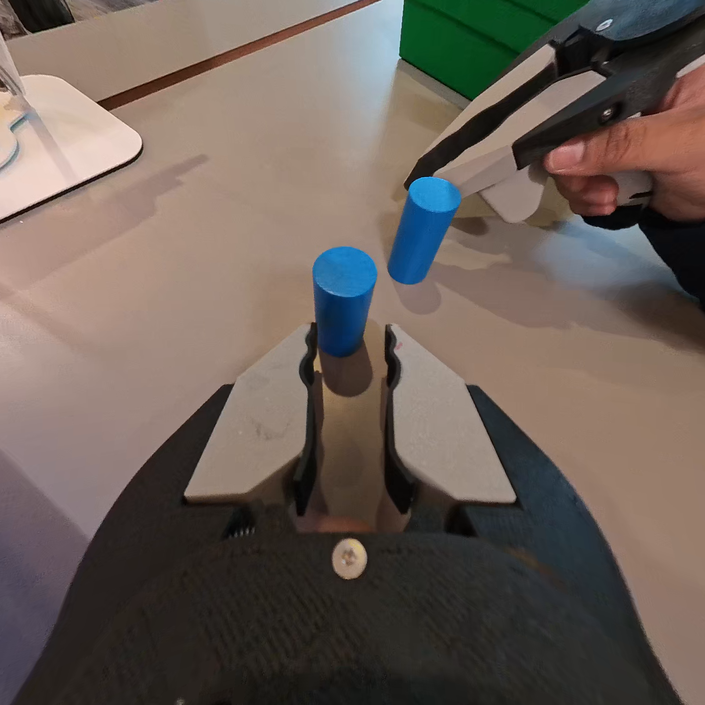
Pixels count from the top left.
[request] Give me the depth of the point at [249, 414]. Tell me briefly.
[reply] Roughly 8.3 cm from the viewpoint.
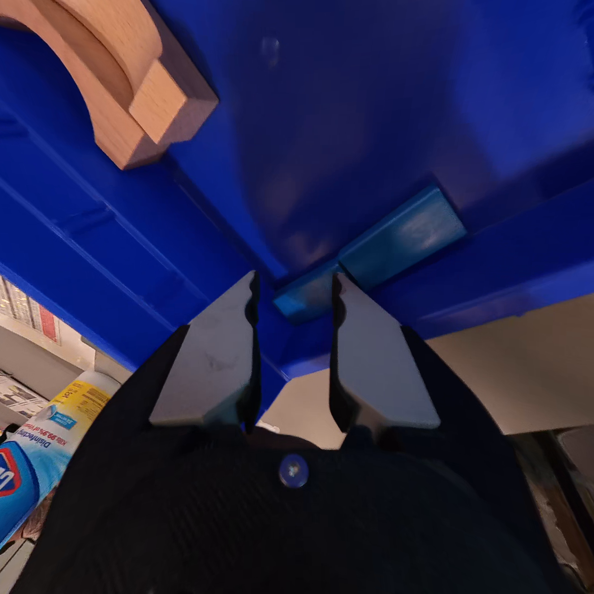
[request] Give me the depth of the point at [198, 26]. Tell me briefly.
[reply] Roughly 11.6 cm from the viewpoint.
